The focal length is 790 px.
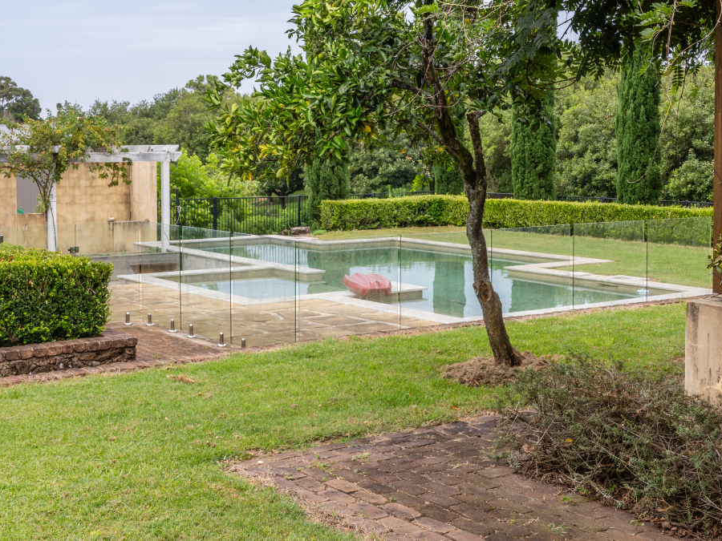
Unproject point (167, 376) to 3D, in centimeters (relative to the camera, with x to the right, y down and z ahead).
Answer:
(-212, 116, 857)

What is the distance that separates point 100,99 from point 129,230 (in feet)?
181

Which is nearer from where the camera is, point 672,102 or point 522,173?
point 672,102

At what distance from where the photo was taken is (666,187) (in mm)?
30582

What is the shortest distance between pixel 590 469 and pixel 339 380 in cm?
365

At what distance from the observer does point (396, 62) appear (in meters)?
7.78

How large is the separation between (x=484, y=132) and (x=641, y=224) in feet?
79.4

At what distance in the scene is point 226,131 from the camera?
764cm

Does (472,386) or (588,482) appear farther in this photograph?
(472,386)

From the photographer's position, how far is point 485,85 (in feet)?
27.5

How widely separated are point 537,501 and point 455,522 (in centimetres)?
70

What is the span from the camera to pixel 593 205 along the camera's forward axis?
25925 millimetres

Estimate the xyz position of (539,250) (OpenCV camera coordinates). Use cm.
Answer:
(338, -38, 1515)

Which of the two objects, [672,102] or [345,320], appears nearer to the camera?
[672,102]

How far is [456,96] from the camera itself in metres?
8.56

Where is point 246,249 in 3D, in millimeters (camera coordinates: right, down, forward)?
(-1559, -284, 10706)

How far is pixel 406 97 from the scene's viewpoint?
8.15 meters

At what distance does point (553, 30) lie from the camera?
21.5ft

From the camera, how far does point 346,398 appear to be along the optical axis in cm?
774

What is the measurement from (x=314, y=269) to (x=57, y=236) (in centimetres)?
733

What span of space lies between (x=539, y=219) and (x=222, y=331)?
19.3 m

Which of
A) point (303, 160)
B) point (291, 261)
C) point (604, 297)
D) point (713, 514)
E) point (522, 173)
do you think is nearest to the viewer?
point (713, 514)

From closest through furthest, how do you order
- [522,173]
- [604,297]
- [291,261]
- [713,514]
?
1. [713,514]
2. [291,261]
3. [604,297]
4. [522,173]
